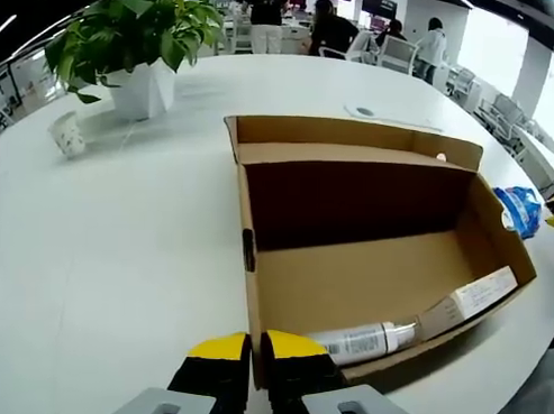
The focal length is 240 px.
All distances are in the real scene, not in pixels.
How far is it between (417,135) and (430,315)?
29.2cm

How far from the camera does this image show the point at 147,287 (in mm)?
192

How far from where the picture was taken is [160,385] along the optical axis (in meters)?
0.133

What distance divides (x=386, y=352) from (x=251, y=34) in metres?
3.036

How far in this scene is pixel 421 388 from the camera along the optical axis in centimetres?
13.9

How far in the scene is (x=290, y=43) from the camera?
96.68 inches

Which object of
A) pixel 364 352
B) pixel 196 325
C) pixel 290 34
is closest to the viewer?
pixel 364 352

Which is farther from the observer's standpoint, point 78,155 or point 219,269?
point 78,155

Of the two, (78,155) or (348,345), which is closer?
(348,345)

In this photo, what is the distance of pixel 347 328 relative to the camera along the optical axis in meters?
0.178

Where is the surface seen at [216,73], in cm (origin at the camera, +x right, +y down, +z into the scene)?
(-17.7, -41.9, 63.5)

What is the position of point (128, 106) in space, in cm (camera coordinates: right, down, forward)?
(-29.5, -21.5, 38.4)

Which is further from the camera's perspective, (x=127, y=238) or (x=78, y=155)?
(x=78, y=155)

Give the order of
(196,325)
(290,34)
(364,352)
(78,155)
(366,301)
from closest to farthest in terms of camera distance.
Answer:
(364,352)
(196,325)
(366,301)
(78,155)
(290,34)

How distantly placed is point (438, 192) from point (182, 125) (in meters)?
0.420

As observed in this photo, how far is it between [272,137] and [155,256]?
8.42 inches

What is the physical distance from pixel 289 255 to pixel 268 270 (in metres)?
0.027

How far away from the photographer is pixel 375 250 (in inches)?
9.25

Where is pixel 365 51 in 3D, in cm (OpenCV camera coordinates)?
(110.1, -190.0, 226.9)

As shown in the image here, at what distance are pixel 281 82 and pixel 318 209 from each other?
1.610 ft

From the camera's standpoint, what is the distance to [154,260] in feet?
0.699

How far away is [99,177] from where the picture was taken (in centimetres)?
29.7

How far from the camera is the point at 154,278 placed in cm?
20.0
